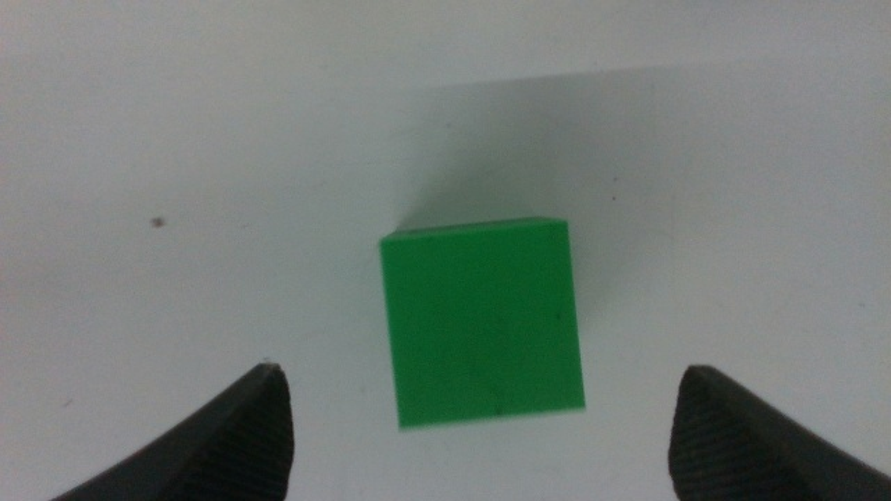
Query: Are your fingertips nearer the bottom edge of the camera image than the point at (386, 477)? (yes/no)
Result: No.
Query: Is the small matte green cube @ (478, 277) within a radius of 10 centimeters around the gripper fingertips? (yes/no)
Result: Yes.
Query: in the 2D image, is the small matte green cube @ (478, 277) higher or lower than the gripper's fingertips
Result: Higher.
